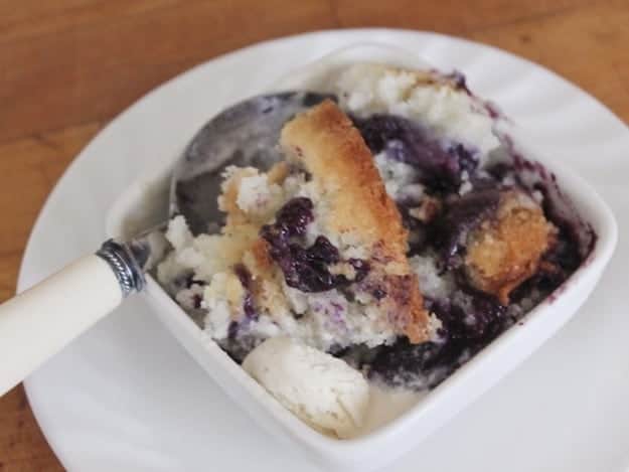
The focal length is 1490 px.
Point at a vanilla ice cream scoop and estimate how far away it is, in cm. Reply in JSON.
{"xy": [311, 384], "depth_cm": 34.8}
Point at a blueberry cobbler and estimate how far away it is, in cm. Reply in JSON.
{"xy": [377, 239], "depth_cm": 35.8}
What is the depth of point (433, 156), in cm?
39.0
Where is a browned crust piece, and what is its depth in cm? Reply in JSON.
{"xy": [358, 202], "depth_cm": 36.1}
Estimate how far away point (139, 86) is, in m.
0.48
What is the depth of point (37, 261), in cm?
41.6
